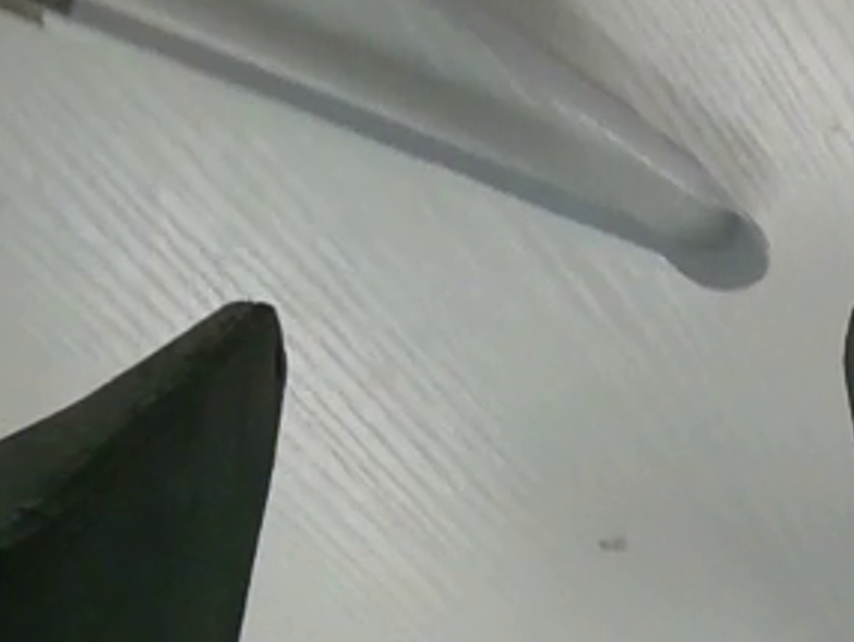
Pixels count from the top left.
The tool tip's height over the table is 12.5 cm.
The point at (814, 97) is 0.0 cm above the table.
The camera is 26.3 cm above the table.
